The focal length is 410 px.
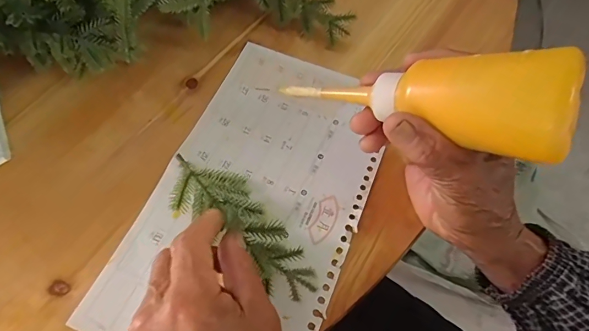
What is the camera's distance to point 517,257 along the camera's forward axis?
10.03 inches

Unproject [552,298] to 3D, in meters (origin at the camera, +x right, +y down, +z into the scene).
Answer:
(0.167, 0.086, 0.265)

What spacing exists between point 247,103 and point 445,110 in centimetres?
16.4

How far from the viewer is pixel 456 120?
0.211 m

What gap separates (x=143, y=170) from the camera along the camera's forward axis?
0.304m

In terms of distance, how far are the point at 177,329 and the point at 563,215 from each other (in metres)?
1.103

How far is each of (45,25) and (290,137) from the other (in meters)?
0.202

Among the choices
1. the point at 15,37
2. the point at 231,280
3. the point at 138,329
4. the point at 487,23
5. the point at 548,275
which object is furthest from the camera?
the point at 487,23

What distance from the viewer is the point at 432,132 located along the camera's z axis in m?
0.218

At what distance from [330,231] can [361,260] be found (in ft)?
0.093

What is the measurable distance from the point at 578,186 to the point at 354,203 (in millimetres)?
1018

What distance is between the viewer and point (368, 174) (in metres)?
0.301

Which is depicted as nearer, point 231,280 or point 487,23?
point 231,280

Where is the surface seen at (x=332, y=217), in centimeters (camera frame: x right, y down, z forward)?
(2.6, 3.6, 28.3)

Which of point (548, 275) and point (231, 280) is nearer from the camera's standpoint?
point (231, 280)

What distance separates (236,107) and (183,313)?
0.592ft

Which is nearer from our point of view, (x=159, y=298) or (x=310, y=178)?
(x=159, y=298)

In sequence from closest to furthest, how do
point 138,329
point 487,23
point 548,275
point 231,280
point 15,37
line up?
point 138,329 → point 231,280 → point 548,275 → point 15,37 → point 487,23

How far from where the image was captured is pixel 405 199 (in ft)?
0.957

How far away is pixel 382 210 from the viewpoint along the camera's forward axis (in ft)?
0.949

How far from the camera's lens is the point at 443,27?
1.191 ft

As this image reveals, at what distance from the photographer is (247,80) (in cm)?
33.5

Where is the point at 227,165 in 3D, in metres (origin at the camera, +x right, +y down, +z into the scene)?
(-0.049, 0.000, 0.300)
